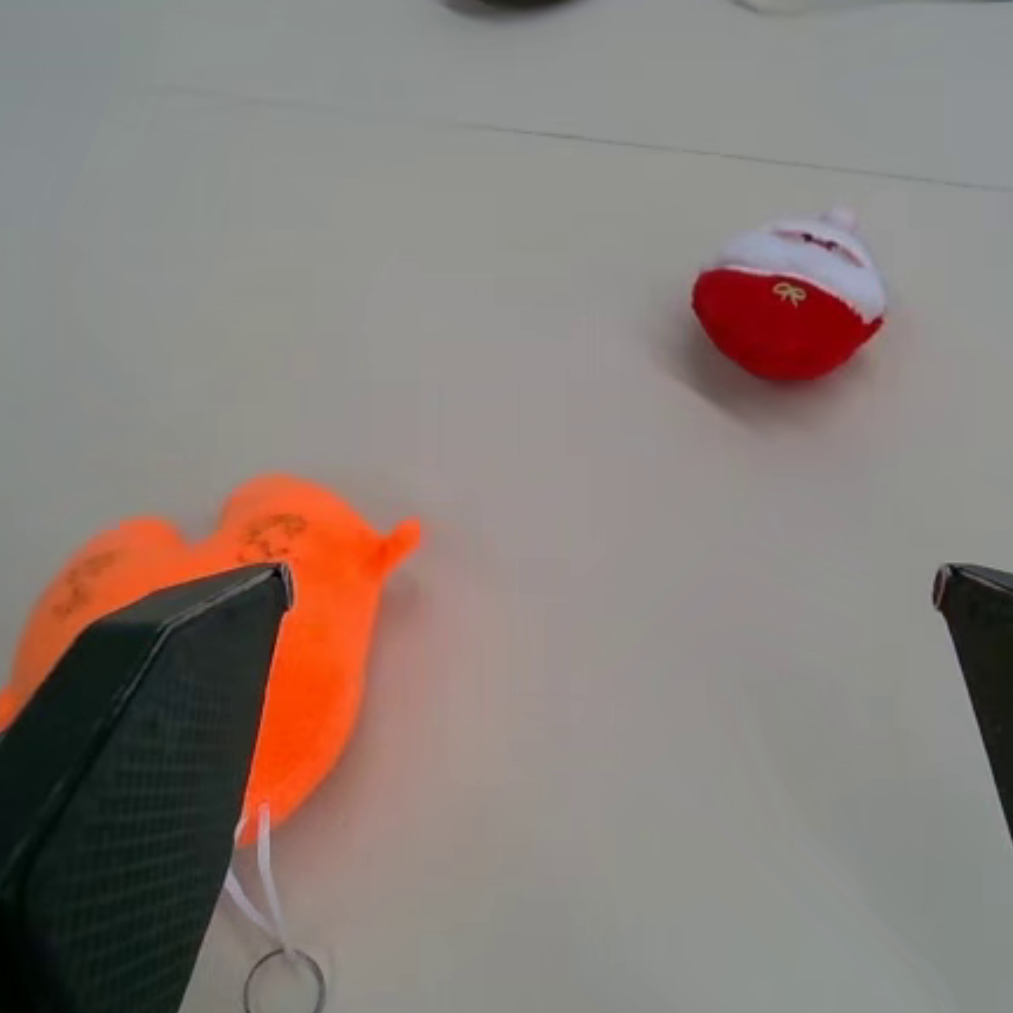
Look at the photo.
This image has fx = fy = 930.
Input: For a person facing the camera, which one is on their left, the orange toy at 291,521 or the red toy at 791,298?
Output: the red toy
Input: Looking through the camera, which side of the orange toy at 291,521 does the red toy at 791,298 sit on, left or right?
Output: right
